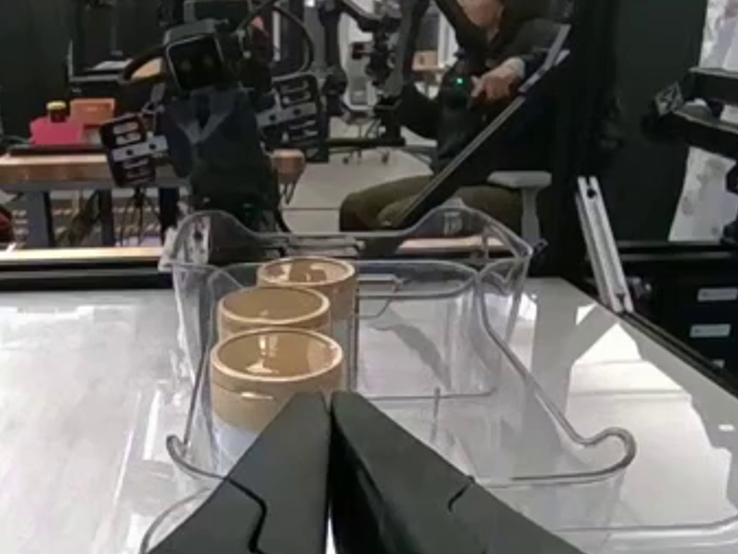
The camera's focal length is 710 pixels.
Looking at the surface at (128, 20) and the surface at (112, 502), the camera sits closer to the surface at (112, 502).
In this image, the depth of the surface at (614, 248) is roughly 0.755m.
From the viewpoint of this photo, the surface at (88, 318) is 0.642m away.
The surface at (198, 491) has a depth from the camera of 0.395m.
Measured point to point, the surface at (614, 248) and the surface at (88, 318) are 0.524m apart.
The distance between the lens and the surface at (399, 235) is 0.775m.
